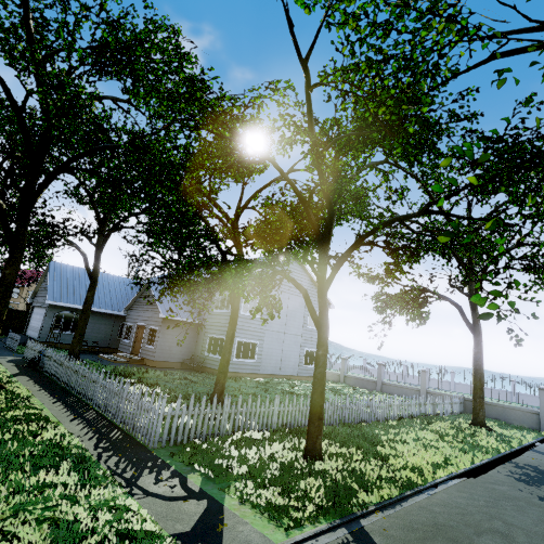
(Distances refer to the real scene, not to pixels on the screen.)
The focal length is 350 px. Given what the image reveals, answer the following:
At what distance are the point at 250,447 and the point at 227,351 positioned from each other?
5062mm

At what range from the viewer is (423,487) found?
8522 millimetres

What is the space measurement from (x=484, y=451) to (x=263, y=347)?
14.5m

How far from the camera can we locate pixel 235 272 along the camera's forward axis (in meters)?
7.44

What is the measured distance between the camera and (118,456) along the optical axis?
761 centimetres

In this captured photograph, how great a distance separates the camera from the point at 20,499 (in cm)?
533

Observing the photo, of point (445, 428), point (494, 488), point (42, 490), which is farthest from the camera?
point (445, 428)

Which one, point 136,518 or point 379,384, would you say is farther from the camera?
point 379,384

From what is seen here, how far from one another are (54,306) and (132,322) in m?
5.89

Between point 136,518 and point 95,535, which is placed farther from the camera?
point 136,518

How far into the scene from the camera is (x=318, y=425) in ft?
29.6

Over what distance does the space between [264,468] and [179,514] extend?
259 cm

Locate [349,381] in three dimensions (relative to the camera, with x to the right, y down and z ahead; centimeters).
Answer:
(634, 891, 2898)

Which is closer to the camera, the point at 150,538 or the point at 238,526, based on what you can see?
the point at 150,538

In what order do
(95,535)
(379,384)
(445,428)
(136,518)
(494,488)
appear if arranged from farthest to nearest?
(379,384) > (445,428) > (494,488) > (136,518) > (95,535)

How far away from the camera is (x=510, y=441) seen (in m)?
15.4

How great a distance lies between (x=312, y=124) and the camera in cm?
830

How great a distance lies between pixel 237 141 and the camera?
909 centimetres

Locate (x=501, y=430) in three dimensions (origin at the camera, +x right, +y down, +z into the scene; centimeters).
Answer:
(1188, 816, 1847)

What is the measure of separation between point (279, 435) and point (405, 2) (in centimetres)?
1108

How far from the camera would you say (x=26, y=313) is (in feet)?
104

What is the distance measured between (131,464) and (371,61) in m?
8.91

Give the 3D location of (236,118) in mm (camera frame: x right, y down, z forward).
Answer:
(-1034, -4517, 9914)
